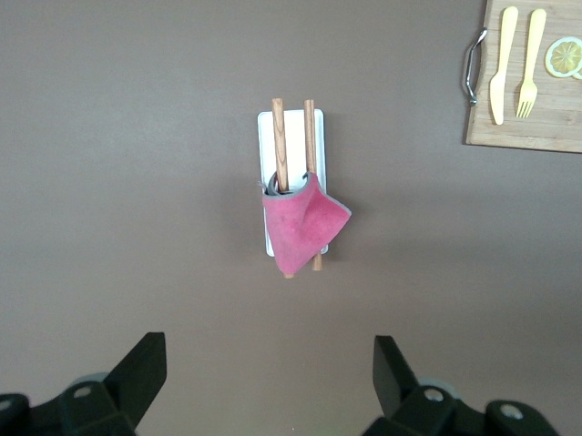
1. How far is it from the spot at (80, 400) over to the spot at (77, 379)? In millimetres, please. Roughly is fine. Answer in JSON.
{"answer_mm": 695}
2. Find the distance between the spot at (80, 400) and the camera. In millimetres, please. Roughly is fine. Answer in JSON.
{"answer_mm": 101}
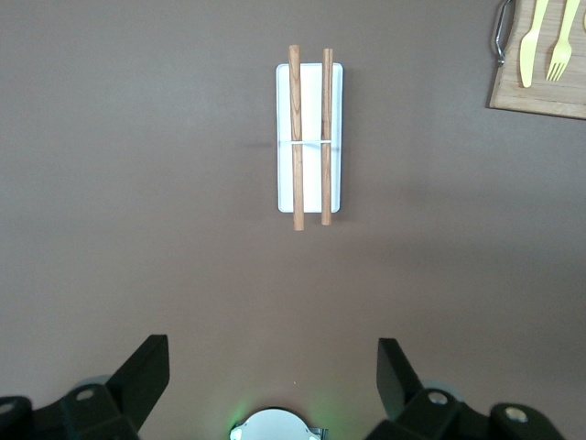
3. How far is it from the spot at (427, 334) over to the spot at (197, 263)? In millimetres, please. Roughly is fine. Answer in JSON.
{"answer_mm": 451}
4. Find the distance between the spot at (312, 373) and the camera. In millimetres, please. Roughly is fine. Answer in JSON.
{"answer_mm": 700}
